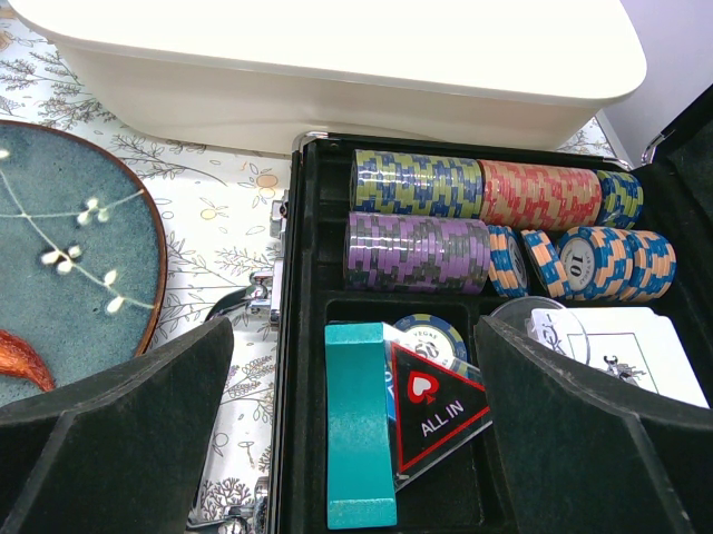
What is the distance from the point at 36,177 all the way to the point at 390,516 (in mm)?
239

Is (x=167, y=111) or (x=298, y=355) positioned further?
(x=167, y=111)

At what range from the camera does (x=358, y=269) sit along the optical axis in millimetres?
198

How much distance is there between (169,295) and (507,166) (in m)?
0.190

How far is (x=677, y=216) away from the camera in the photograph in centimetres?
23.4

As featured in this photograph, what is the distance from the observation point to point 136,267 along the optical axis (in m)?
0.202

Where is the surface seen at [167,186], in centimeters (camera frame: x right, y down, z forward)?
(-11.2, -5.1, 25.7)

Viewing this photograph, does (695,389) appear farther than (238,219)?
No

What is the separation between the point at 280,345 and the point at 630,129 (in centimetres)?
35.3

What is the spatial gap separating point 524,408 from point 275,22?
0.213 meters

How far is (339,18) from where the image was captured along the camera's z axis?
9.11 inches

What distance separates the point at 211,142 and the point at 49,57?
150mm

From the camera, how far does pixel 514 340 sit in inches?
4.59

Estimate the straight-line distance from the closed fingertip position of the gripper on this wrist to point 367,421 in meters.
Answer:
0.051

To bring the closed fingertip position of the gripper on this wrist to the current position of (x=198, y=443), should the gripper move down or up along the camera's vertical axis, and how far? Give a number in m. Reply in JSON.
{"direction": "down", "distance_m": 0.028}

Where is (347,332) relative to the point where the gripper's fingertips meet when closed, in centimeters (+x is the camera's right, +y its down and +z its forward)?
(-0.3, 0.6, 3.2)

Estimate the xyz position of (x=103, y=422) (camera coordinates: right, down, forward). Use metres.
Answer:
(-0.044, 0.026, 0.075)

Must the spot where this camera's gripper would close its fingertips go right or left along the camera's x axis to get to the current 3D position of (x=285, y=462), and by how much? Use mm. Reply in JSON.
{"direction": "left", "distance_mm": 23}

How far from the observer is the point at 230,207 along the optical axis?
0.839ft

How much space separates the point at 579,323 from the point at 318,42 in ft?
0.613

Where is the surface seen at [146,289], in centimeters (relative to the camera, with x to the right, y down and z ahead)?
(-9.4, 0.8, 19.4)

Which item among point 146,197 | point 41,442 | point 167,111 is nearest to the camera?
point 41,442

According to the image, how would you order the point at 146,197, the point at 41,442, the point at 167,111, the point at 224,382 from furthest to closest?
1. the point at 167,111
2. the point at 146,197
3. the point at 224,382
4. the point at 41,442

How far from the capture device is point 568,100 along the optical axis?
8.81 inches

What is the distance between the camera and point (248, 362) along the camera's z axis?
207mm

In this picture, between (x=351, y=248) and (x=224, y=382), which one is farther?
(x=351, y=248)

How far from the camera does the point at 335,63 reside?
0.208m
